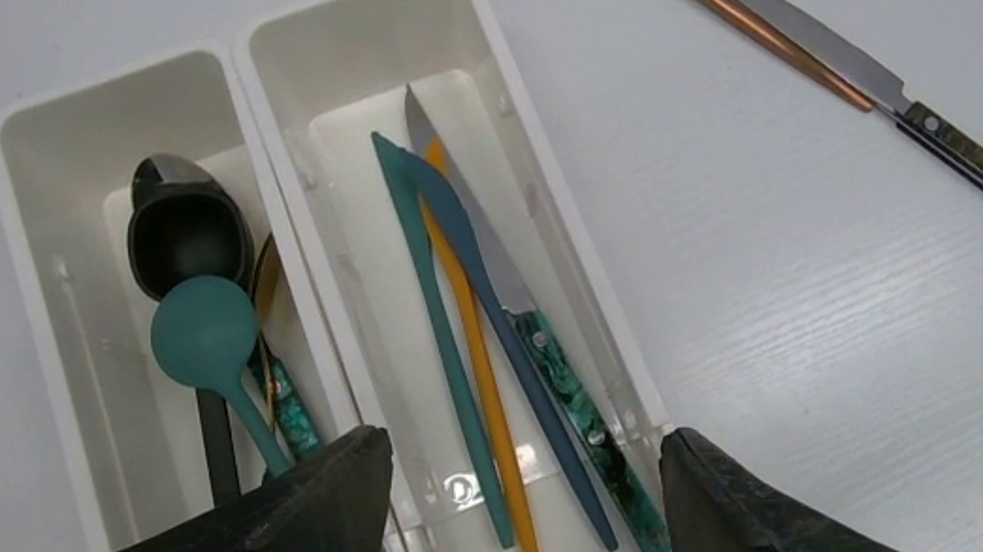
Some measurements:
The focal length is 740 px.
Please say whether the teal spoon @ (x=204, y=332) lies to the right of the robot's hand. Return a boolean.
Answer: false
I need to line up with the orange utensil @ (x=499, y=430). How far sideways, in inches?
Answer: left 0.6 inches
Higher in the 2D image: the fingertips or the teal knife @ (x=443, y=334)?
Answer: the teal knife @ (x=443, y=334)
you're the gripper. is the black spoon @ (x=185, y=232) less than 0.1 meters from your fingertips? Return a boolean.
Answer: false
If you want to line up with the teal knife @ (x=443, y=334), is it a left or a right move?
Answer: left
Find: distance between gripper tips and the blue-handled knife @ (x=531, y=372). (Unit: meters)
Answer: 0.150 meters
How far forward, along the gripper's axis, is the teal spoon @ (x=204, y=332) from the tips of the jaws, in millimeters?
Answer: 97 millimeters
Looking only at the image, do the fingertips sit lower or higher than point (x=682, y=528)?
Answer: higher
